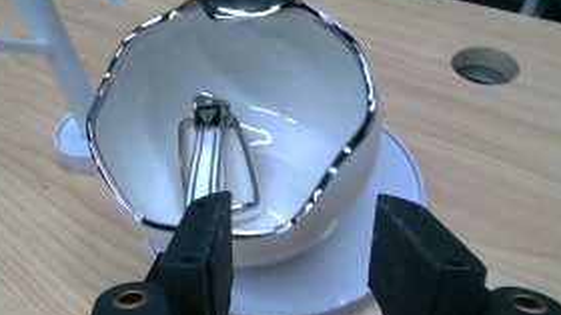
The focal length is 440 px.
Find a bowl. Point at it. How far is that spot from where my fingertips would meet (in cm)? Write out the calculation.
Where the fingertips would meet: pixel (302, 239), depth ≈ 11.2 cm
Bowl: pixel (235, 109), depth ≈ 25.8 cm
Forward = object depth − fingertip depth = 25.8 − 11.2 = 14.6 cm
Right of the fingertips ≈ -2.8 cm
Down from the fingertips ≈ -6.8 cm
Straight-line distance = √(forward² + right² + down²) = √(14.6² + (-2.8)² + (-6.8)²) = 16.3 cm
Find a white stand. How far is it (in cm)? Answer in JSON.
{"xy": [49, 45], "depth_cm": 24.6}
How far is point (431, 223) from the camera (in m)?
0.088
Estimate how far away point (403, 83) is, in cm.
33.3
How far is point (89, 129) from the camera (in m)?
0.194
